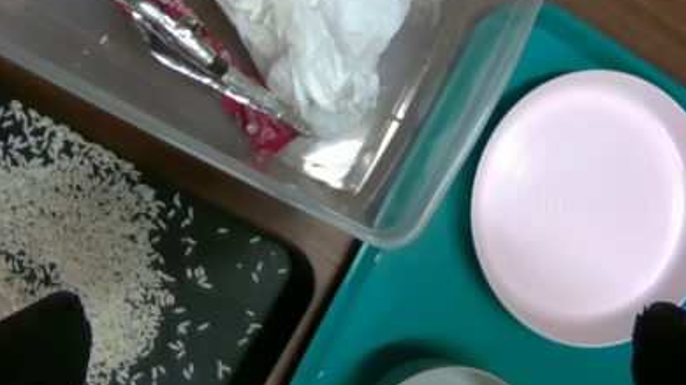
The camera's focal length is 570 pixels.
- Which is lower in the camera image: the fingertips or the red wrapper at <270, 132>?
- The fingertips.
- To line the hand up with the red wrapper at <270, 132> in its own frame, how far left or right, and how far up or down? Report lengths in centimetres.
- Left 5.7 centimetres, down 8.3 centimetres.
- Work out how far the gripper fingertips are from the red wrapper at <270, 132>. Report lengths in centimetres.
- 25.3 centimetres.
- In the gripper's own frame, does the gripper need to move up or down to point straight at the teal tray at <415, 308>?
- Down.
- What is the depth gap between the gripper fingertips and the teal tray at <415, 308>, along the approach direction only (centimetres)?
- 21.4 centimetres.
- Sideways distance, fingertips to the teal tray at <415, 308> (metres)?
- Right 0.034 metres.
